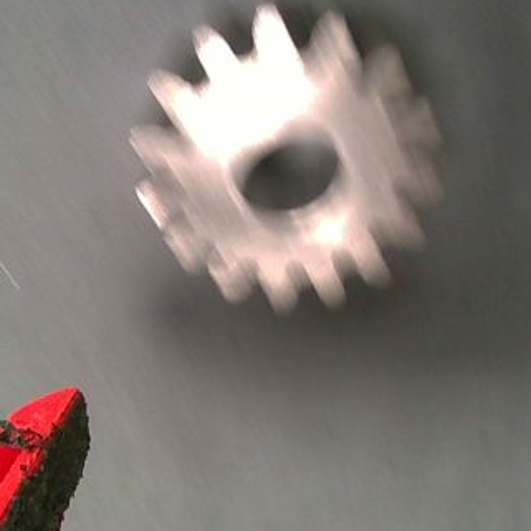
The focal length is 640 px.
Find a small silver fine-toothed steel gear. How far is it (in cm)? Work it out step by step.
Location: (270, 98)
Endpoints: (163, 231), (411, 86)
Size in the image = √((411 − 163)² + (231 − 86)²) = 287 px
Physical size ≈ 4.9 cm
Distance from the camera = focal length × physical size ÷ size in the image = 640 × 4.9 ÷ 287 = 10.9 cm
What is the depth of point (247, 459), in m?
0.14
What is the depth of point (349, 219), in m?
0.11
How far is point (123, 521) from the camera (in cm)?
14.6
